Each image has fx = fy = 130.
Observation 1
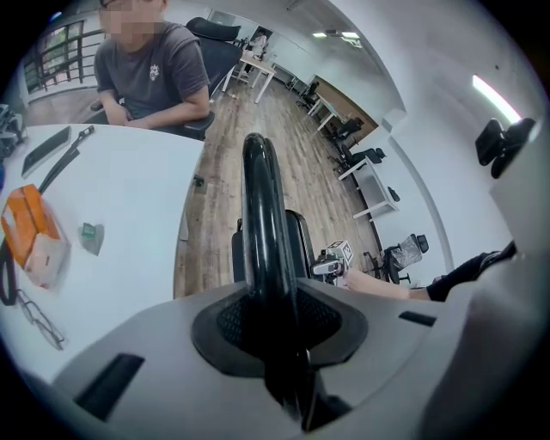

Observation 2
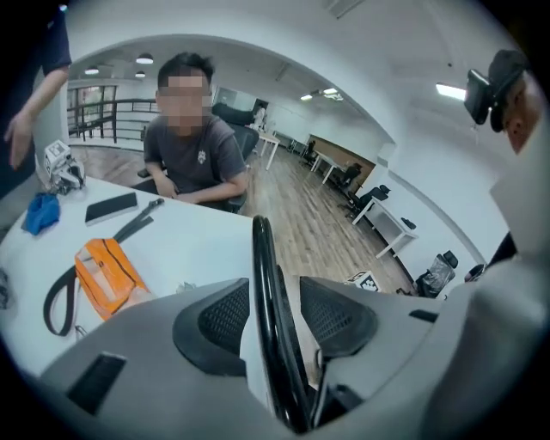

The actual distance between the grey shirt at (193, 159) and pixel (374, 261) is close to 277.9 centimetres.
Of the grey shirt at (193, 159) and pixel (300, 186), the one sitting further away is pixel (300, 186).
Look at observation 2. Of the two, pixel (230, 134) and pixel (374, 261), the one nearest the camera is pixel (230, 134).
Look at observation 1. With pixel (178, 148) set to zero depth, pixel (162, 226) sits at -5.9 centimetres.
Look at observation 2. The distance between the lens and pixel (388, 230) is 263.7 centimetres.
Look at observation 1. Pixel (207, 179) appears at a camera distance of 104.4 centimetres.
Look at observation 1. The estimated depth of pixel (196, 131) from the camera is 43.5 centimetres.
